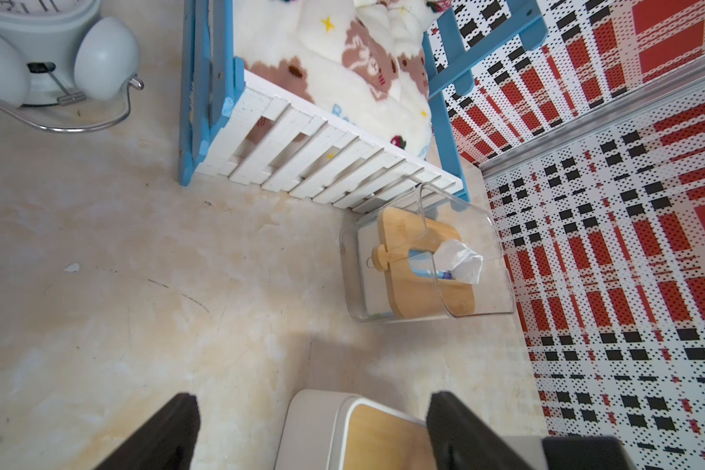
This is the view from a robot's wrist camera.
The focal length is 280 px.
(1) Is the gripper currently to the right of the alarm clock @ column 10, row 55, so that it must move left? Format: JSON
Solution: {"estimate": true}
